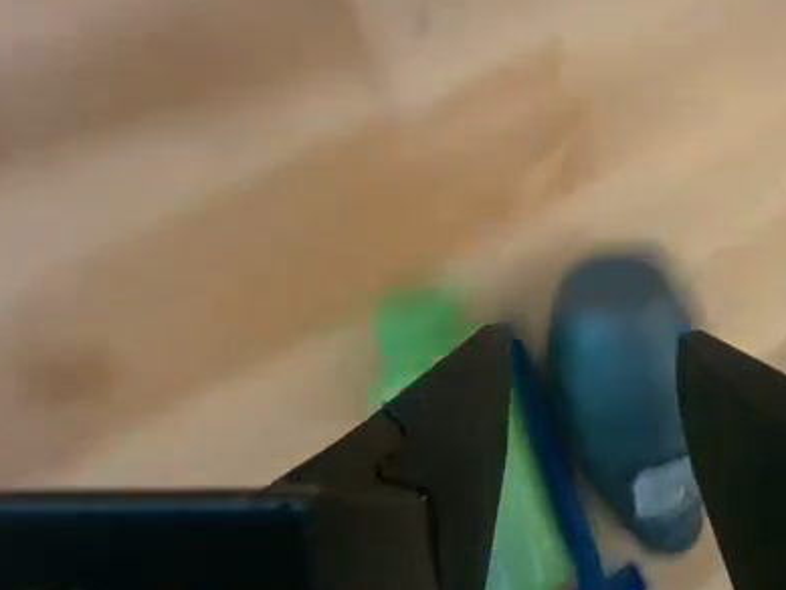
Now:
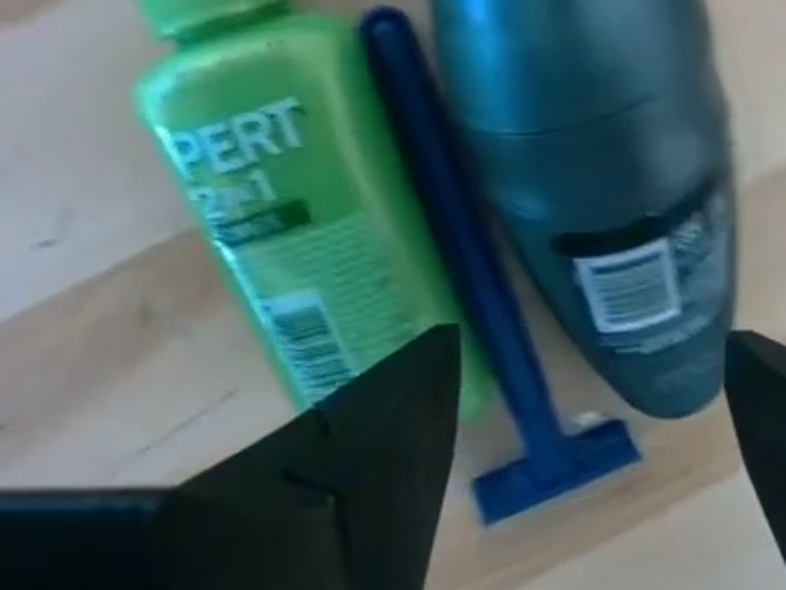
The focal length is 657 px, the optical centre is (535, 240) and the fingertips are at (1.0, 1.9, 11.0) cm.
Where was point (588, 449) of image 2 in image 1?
[616, 585]
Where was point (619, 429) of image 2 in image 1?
[632, 571]
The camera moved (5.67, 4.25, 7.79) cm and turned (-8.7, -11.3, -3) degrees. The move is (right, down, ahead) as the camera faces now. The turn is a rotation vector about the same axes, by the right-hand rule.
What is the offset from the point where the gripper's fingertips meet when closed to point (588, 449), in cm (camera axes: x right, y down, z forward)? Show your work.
Same point in image 1: (616, 585)
Lens distortion: small
With the camera's turn undone = (616, 585) rotated by (8.7, 11.3, 3) degrees = (727, 484)
Shift in x = 727 - 588 = 139 px
Pixels from centre = 727 - 535 = 192 px
Depth = (focal length * move right - pixels from centre * move ahead) / shift = (657 * 5.67 - 192 * 7.79) / 139 = (3725.19 - 1495.68) / 139 = 2229.51 / 139 = 16.0 cm
Right of the camera = (x - centre x) * depth / focal length = (588 - 535) * 16.0 / 657 = 1.3 cm
Down from the camera = (y - centre y) * depth / focal length = (449 - 240) * 16.0 / 657 = 5.1 cm
From the fingertips = (right, down, depth) - fingertips = (1.3, 5.1, 16.0) - (1.0, 1.9, 11.0) = (0.3, 3.2, 5.0) cm
Between the fingers? no
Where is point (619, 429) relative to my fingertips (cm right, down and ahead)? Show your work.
Same point in image 1: (632, 571)
Lens distortion: small
With the camera's turn undone = (632, 571) rotated by (8.7, 11.3, 3) degrees = (745, 473)
Shift in x = 745 - 619 = 126 px
Pixels from centre = 745 - 535 = 210 px
Depth = (focal length * move right - pixels from centre * move ahead) / shift = (657 * 5.67 - 210 * 7.79) / 126 = (3725.19 - 1635.9) / 126 = 2089.29 / 126 = 16.6 cm
Right of the camera = (x - centre x) * depth / focal length = (619 - 535) * 16.6 / 657 = 2.1 cm
Down from the camera = (y - centre y) * depth / focal length = (429 - 240) * 16.6 / 657 = 4.8 cm
From the fingertips = (right, down, depth) - fingertips = (2.1, 4.8, 16.6) - (1.0, 1.9, 11.0) = (1.1, 2.9, 5.6) cm
Between the fingers? no
